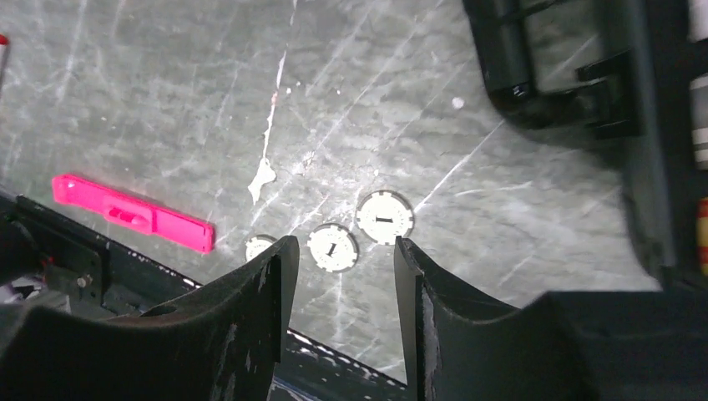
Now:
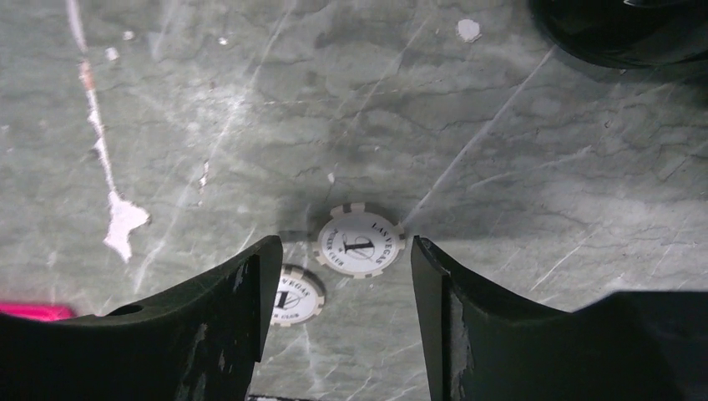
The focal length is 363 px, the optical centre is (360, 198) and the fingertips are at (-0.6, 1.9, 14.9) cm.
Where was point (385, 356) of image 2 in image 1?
[389, 320]
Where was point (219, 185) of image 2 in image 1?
[316, 165]
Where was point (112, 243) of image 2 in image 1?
[251, 189]
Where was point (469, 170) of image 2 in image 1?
[456, 183]
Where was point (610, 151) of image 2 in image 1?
[545, 187]
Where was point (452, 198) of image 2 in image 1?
[444, 200]
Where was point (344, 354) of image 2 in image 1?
[361, 310]
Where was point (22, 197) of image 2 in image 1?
[221, 153]
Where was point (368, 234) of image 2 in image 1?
[391, 213]
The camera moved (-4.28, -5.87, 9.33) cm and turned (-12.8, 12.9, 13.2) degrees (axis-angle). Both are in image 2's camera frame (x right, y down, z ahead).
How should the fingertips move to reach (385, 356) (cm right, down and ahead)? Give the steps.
Same point in image 1: (389, 320)
Lens distortion: small
Corrected for the turn = (389, 320) rotated by (12.8, -12.9, -13.2) degrees = (325, 235)
Disparity in y = 235 - 356 = -121 px
Pixels from centre = 235 - 198 = 37 px
Depth = (focal length × move down - pixels from centre × move ahead) / disparity = (363 × (-5.87) - 37 × 9.33) / (-121) = (-2130.81 - 345.21) / (-121) = -2476.02 / (-121) = 20.5 cm
Right of the camera = (x - centre x) × depth / focal length = (385 - 360) × 20.5 / 363 = 1.4 cm
Down from the camera = (y - centre y) × depth / focal length = (356 - 198) × 20.5 / 363 = 8.9 cm
From the fingertips = (right, down, depth) - fingertips = (1.4, 8.9, 20.5) - (-0.6, 1.9, 14.9) = (2.0, 7.0, 5.6) cm
Would closing now pinch that exact spot? no
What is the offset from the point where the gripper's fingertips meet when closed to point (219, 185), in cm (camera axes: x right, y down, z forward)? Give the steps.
Same point in image 1: (316, 165)
Lens distortion: small
Corrected for the turn = (316, 165) rotated by (12.8, -12.9, -13.2) degrees = (208, 98)
Disparity in y = 98 - 185 = -87 px
Pixels from centre = 98 - 198 = -100 px
Depth = (focal length × move down - pixels from centre × move ahead) / disparity = (363 × (-5.87) - (-100) × 9.33) / (-87) = (-2130.81 - (-933)) / (-87) = -1197.81 / (-87) = 13.8 cm
Right of the camera = (x - centre x) × depth / focal length = (219 - 360) × 13.8 / 363 = -5.4 cm
Down from the camera = (y - centre y) × depth / focal length = (185 - 198) × 13.8 / 363 = -0.5 cm
From the fingertips = (right, down, depth) - fingertips = (-5.4, -0.5, 13.8) - (-0.6, 1.9, 14.9) = (-4.8, -2.4, -1.1) cm
Would closing now pinch that exact spot? no
